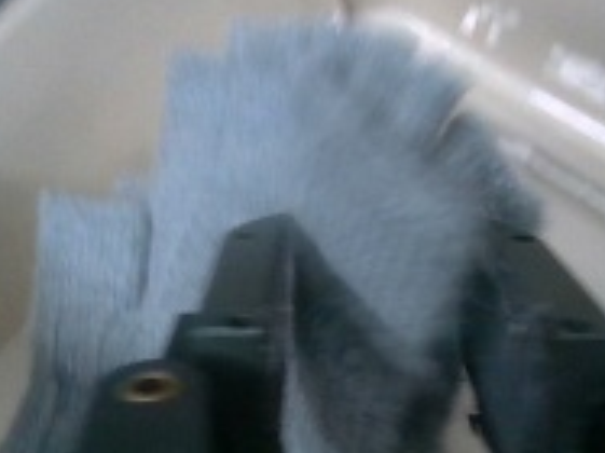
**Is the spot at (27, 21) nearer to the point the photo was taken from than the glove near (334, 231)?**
No.

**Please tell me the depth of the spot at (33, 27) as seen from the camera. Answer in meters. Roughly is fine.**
Depth: 0.17 m.

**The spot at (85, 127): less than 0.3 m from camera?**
Yes.

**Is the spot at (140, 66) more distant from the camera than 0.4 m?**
No.

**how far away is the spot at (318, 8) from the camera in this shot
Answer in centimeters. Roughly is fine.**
Close to 22 cm.

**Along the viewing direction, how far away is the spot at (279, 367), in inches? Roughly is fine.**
Roughly 3 in from the viewpoint.

